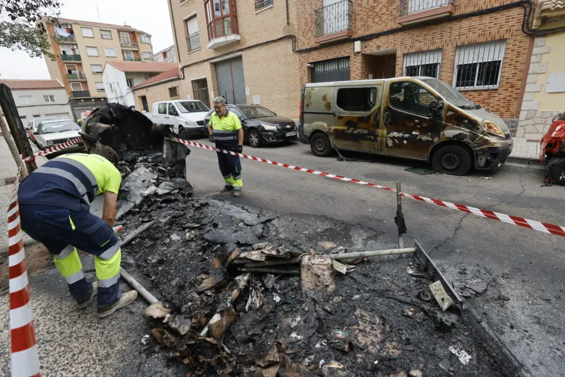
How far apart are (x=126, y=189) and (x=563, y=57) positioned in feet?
35.9

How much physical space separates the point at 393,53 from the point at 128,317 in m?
12.8

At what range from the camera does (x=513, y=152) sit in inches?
288

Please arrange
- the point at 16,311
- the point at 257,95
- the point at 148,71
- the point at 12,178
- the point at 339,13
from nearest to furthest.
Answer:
the point at 16,311, the point at 12,178, the point at 339,13, the point at 257,95, the point at 148,71

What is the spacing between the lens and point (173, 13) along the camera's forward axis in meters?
20.3

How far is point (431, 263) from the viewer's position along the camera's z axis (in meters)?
2.70

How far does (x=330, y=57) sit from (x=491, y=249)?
36.8ft

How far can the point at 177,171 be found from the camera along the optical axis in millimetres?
5961

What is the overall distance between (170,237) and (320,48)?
11669 mm

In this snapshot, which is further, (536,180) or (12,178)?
(12,178)

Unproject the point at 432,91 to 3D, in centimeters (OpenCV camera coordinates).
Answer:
(320, -207, 618)

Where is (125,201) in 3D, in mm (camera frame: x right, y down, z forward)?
(-2644, 226, 4887)

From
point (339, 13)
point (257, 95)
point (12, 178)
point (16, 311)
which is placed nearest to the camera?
point (16, 311)

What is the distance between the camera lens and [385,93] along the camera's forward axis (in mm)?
6770

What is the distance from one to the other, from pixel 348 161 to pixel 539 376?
6222mm

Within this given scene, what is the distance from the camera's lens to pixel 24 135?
15.4 feet

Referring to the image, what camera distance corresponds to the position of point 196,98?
20641 mm

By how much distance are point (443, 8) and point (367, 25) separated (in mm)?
2855

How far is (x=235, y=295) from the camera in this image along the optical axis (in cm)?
254

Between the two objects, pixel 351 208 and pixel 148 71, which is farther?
pixel 148 71

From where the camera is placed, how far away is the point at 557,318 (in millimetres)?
2355

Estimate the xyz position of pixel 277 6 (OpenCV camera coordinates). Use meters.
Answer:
(-0.26, -8.61, 13.76)

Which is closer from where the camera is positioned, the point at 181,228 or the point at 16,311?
the point at 16,311
